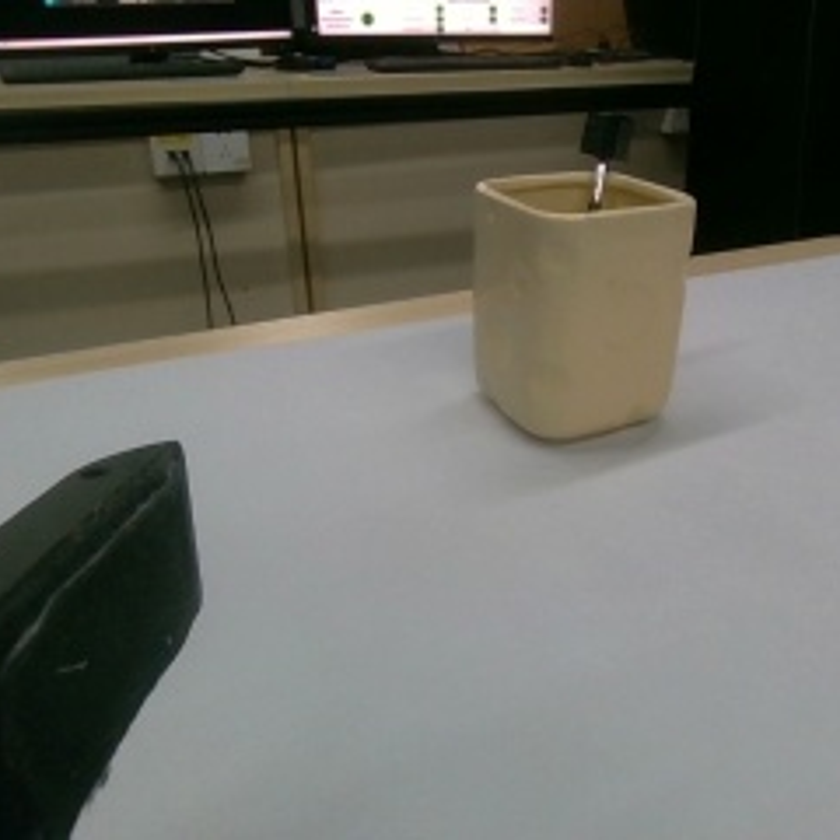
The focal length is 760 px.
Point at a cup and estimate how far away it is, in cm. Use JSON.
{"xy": [579, 306], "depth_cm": 32.2}
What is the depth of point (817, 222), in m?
1.502
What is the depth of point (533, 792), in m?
0.201
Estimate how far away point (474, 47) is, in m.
1.824
